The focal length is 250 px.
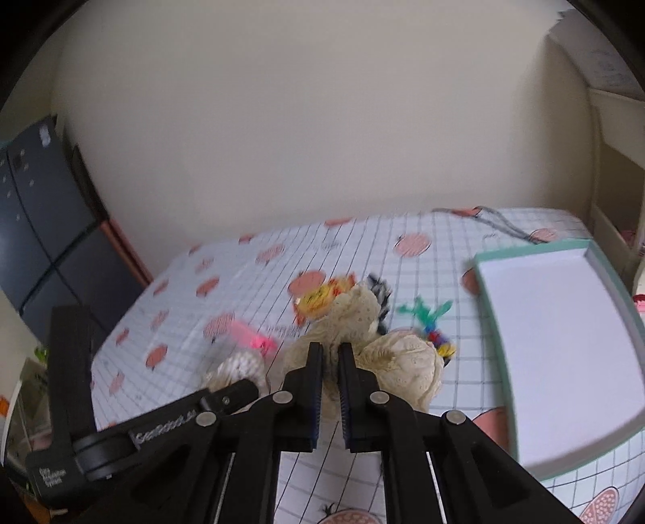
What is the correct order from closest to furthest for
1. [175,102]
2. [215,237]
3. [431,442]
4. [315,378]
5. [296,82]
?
[431,442], [315,378], [296,82], [175,102], [215,237]

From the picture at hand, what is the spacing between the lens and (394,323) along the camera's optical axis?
0.962ft

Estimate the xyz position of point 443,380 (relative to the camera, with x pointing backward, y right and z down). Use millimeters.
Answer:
(-216, 117, 97)

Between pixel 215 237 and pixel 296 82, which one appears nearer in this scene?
pixel 296 82

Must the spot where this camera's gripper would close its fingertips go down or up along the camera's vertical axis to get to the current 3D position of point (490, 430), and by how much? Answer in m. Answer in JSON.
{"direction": "down", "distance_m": 0.095}

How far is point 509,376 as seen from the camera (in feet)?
0.58

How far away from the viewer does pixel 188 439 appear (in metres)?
0.06

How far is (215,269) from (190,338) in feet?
0.78

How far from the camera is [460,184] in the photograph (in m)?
0.43

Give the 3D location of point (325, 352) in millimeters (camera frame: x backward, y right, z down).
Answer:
(-125, -1, 35)

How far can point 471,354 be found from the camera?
0.735 feet

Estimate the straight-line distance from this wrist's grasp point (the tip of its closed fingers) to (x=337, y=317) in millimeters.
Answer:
21

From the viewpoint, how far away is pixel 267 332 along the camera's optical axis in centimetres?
35.8

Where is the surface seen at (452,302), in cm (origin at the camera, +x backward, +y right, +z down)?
(-28.4, 15.7, 2.2)

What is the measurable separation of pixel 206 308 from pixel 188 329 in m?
0.06

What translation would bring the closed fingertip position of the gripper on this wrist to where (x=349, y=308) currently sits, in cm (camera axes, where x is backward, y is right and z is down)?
(-0.9, 1.2, -2.3)

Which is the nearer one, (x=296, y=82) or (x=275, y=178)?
(x=296, y=82)

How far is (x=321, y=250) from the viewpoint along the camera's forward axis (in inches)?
18.90

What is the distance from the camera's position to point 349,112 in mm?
409

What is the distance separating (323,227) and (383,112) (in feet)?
0.94

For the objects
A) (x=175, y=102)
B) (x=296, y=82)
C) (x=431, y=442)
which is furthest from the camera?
(x=175, y=102)

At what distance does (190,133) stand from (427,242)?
68.3 cm

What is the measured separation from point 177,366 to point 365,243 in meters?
0.41

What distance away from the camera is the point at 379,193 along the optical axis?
51.4 centimetres

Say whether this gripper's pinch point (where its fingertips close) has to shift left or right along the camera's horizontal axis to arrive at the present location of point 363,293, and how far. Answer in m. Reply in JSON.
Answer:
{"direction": "right", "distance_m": 0.020}

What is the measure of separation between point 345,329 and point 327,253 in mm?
345

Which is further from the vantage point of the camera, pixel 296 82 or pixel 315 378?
pixel 296 82
